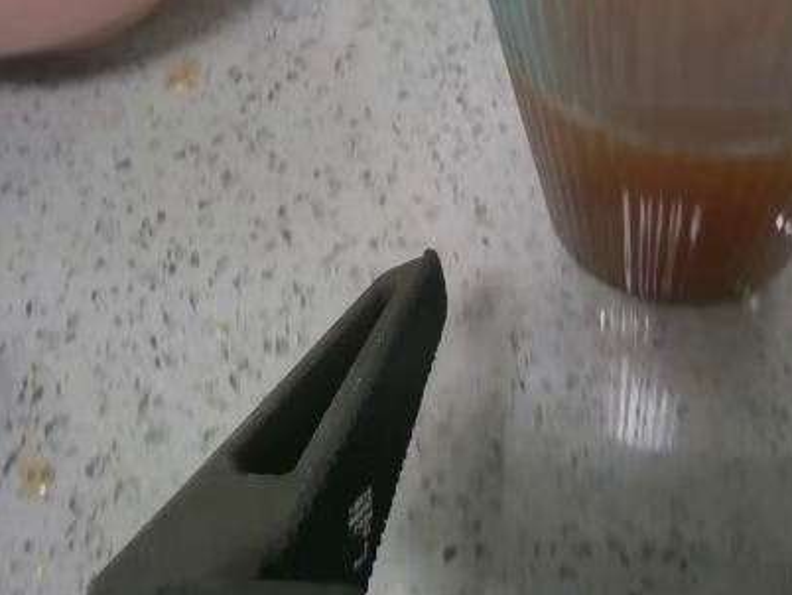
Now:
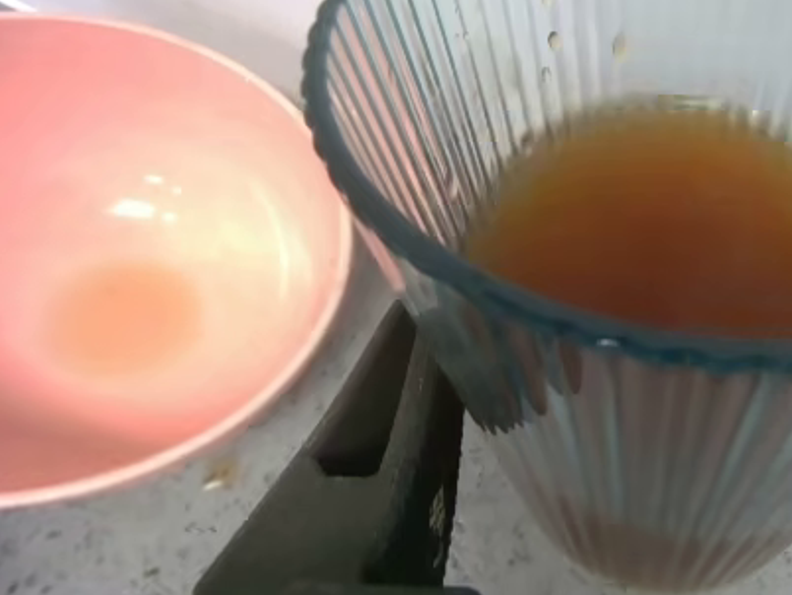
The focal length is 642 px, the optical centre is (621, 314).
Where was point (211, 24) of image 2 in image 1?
out of view
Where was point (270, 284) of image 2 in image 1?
out of view
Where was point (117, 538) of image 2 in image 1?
[71, 141]
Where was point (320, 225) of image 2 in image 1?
out of view
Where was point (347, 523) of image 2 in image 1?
on the gripper
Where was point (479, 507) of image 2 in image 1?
[476, 45]
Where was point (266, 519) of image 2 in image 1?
on the gripper
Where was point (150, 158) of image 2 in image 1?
out of view
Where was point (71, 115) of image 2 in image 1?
out of view
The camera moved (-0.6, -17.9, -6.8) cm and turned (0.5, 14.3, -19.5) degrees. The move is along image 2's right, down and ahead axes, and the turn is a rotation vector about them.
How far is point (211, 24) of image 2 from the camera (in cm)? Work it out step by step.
Same point in image 1: out of view, so can't triangulate
Estimated depth ~ 25.4 cm
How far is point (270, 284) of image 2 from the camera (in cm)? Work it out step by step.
Same point in image 1: out of view, so can't triangulate
Estimated depth ~ 24.4 cm
